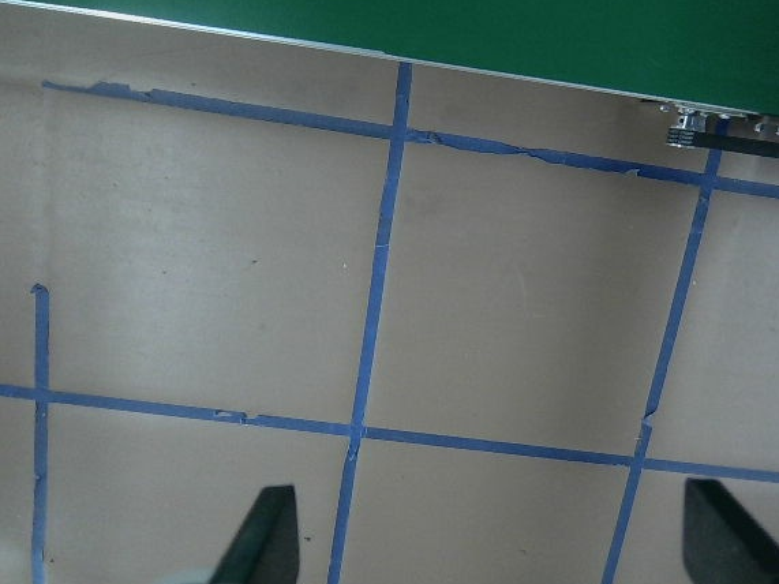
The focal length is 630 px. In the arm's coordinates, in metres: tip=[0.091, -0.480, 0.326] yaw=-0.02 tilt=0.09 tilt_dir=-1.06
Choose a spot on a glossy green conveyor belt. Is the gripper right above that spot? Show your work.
Glossy green conveyor belt: at (756, 26)
Where the gripper would land: (435, 268)
Offset right in the picture: about 0.197 m
Offset up in the picture: about 0.162 m
Picture right, in the arm's axes = (cos(yaw), sin(yaw)) = (cos(-0.02), sin(-0.02)) = (1.000, -0.020)
Picture up, in the arm's axes = (-sin(yaw), cos(yaw)) = (0.020, 1.000)
Move = offset right * picture right + offset up * picture up = 0.197 * (1.000, -0.020) + 0.162 * (0.020, 1.000) = (0.200, 0.158) m
New position = tip + move = (0.091, -0.480) + (0.200, 0.158) = (0.291, -0.322) m
Distance to move = sqrt(0.200^2 + 0.158^2) = 0.255 m
Lined up (within 0.02 m)? 0.255 >= 0.02, so no
